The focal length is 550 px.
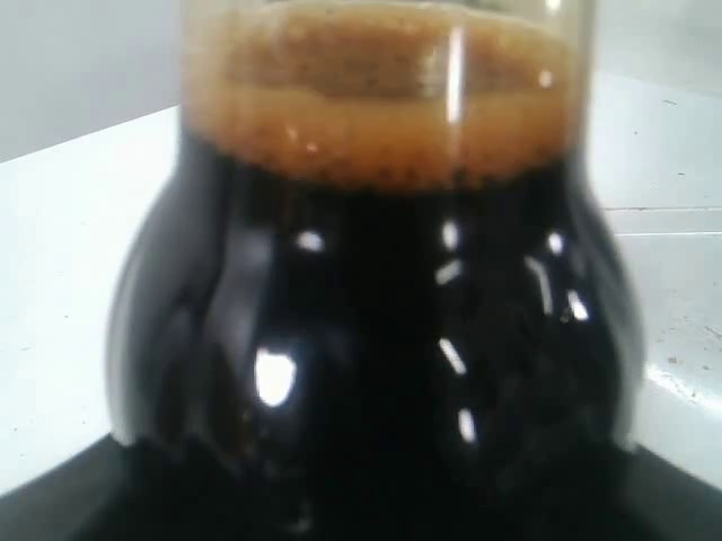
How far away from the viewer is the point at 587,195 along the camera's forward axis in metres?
0.422

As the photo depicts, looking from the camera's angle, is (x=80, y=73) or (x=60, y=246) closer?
(x=60, y=246)

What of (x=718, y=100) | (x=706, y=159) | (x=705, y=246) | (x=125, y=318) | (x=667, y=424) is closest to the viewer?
(x=667, y=424)

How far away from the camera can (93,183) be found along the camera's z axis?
414 millimetres

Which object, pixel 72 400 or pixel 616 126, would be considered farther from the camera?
pixel 616 126

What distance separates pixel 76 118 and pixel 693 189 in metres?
0.516

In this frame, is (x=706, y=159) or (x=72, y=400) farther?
(x=706, y=159)

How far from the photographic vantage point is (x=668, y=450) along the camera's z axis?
0.235 meters

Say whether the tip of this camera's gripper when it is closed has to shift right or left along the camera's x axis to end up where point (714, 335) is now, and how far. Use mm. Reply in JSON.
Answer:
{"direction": "right", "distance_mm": 185}

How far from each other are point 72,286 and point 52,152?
0.591ft

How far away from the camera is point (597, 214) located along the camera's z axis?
0.400 m

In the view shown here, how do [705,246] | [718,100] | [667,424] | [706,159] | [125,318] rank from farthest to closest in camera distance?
[718,100] > [706,159] > [705,246] > [125,318] > [667,424]

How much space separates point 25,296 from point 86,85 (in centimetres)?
25.6

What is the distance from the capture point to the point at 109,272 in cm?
33.3

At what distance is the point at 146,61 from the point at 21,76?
4.01 inches

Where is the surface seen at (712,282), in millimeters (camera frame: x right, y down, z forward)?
(210, 22, 334)

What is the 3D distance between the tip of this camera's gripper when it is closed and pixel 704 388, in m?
0.219

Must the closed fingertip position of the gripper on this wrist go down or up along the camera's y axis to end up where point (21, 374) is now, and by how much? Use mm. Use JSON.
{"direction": "down", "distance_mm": 30}

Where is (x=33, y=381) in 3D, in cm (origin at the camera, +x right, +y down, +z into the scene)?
(-15.3, 6.4, 26.3)

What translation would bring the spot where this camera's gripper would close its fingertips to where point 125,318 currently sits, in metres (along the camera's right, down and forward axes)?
(-0.128, 0.007, 0.182)

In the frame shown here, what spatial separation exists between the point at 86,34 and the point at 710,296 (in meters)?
0.508

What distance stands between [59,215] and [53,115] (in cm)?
15.9

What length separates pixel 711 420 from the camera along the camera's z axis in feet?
0.814

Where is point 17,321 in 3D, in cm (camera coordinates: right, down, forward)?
(-18.0, 4.0, 29.5)

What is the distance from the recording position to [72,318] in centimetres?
29.9

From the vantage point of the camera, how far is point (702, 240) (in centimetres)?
37.1

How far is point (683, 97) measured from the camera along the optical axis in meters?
0.594
